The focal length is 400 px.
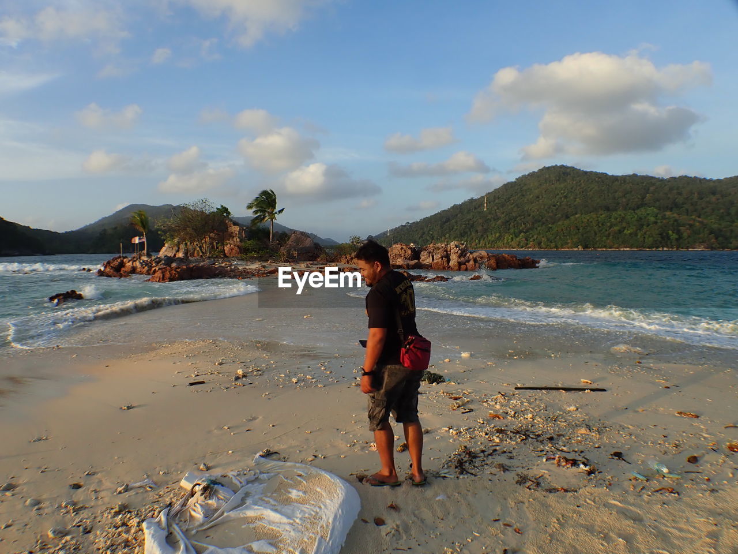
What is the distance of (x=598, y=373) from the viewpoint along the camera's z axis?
6.19 metres

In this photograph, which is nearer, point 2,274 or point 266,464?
point 266,464

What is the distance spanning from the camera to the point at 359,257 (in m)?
3.10

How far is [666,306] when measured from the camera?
14.1 metres

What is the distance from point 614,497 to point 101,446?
4.28 meters

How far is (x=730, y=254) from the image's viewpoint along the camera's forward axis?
64.7 metres

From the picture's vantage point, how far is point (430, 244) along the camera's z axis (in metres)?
44.7

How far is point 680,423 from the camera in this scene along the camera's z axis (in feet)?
14.0

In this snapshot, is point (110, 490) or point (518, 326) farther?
point (518, 326)

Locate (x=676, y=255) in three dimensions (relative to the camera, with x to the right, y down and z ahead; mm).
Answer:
(46386, -3174, 60812)

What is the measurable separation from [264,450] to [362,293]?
1598 cm

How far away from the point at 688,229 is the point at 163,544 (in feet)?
326

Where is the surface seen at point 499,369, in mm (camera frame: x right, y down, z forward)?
(2094, 1474, 6465)

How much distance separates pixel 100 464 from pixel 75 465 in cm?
19

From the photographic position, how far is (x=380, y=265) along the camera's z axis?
9.98ft

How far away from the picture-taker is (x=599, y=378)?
591 centimetres

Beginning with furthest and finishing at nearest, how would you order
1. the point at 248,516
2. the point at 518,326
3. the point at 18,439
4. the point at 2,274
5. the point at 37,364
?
1. the point at 2,274
2. the point at 518,326
3. the point at 37,364
4. the point at 18,439
5. the point at 248,516

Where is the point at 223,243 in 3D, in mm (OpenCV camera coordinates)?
(-16484, -3769, 45844)

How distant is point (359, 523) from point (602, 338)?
826cm

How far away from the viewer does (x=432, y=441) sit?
12.4 ft

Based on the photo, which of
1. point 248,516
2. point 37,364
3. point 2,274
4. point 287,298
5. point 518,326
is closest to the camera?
point 248,516

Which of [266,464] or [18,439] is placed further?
[18,439]

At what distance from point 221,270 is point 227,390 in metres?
26.2
